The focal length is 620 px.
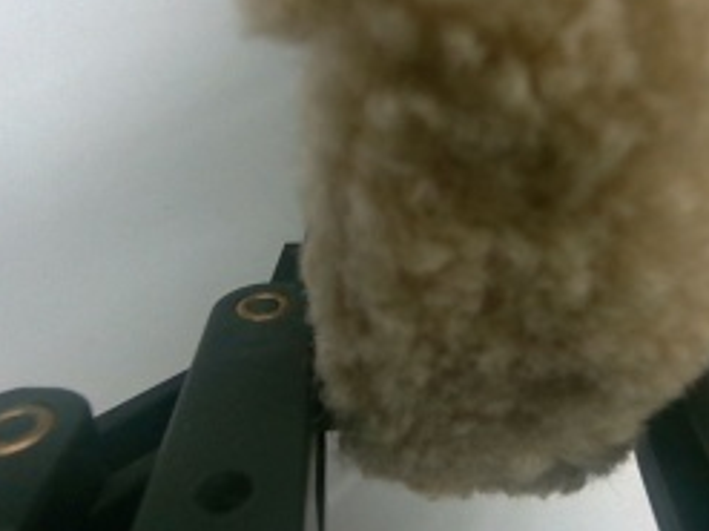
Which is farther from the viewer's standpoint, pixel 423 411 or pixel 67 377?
pixel 67 377

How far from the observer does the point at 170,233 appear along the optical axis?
0.119m

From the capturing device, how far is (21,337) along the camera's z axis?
10.5 cm

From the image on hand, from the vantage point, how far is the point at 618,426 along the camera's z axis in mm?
67

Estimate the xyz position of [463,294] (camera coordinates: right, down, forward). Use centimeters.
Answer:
(1.1, 0.3, 6.0)

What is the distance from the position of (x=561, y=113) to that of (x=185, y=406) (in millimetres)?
47

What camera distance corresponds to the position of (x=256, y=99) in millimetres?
136

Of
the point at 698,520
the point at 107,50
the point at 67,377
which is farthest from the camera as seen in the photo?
the point at 107,50

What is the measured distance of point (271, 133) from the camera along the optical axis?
0.134 m

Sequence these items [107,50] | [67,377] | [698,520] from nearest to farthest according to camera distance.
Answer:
[698,520]
[67,377]
[107,50]

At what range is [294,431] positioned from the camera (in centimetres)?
6.2

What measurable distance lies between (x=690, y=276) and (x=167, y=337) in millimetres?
85

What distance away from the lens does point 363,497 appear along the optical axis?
0.109 m

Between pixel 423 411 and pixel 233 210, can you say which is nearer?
pixel 423 411

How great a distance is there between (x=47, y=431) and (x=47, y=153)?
71 millimetres

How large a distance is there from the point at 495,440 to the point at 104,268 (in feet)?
0.250

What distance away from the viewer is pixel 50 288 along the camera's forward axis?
4.32 inches

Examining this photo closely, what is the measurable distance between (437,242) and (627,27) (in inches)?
0.97

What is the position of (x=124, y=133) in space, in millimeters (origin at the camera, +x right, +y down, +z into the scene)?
(-44, -26, 125)

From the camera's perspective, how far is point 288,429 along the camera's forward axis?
63mm

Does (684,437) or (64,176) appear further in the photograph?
(64,176)

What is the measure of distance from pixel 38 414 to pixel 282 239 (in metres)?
0.064

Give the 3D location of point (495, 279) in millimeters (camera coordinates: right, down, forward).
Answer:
(14, 1, 59)
